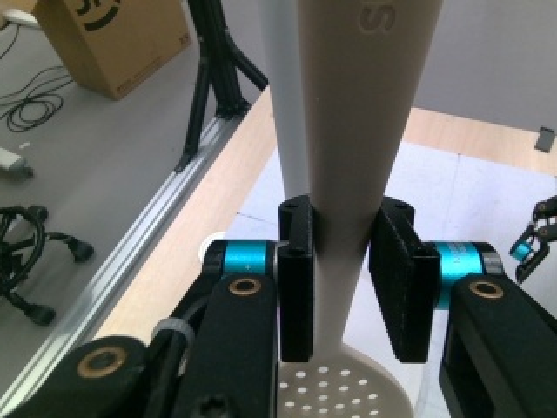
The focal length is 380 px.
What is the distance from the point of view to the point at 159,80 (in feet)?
5.670

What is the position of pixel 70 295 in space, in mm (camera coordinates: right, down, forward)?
(-607, 253, 1150)

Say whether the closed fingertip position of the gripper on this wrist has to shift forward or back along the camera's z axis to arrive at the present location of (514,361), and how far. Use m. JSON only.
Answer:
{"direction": "back", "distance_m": 0.064}

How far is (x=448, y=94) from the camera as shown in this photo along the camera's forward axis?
1.497 m

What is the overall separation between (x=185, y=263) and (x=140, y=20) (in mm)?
1480

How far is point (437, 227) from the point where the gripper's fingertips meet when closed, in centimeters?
38.3

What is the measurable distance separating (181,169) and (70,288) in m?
0.517

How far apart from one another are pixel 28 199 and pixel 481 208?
1.462 meters

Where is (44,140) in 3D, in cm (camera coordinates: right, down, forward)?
(-92.4, -27.3, 156.2)

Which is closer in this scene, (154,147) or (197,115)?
(197,115)

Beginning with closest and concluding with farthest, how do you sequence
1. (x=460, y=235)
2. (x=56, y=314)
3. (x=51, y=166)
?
(x=460, y=235) < (x=56, y=314) < (x=51, y=166)

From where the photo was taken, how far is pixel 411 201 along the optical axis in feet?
1.567

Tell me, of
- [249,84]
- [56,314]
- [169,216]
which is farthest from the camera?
[249,84]

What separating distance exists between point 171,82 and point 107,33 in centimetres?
30.3

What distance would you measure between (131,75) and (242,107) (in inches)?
21.00

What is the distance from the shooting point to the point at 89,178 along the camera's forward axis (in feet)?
4.656

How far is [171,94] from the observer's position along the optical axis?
1660 mm

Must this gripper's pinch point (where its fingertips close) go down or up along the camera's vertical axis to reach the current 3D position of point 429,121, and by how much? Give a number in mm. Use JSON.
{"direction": "up", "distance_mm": 146}

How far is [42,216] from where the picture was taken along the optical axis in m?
1.310

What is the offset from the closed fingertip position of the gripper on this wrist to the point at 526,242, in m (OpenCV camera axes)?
(0.201, 0.023, 0.205)

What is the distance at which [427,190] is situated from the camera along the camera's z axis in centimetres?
48.4

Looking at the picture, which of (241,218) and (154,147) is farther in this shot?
(154,147)

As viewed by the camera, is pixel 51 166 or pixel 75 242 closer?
pixel 75 242

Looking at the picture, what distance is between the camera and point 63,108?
5.476ft

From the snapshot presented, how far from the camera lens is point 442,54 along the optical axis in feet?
5.421

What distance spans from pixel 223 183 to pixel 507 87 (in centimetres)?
146.7

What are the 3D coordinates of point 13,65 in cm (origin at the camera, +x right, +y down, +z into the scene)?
(-126.4, -68.7, 189.4)
